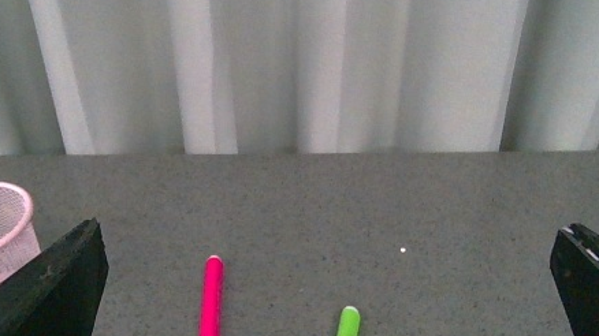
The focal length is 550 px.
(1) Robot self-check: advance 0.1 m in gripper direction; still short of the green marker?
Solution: yes
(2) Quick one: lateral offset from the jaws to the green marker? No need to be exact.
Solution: right 0.05 m
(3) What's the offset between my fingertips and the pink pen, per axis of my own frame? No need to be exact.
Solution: left 0.06 m / down 0.28 m / forward 0.21 m
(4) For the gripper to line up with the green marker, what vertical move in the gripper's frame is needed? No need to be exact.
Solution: down 0.28 m
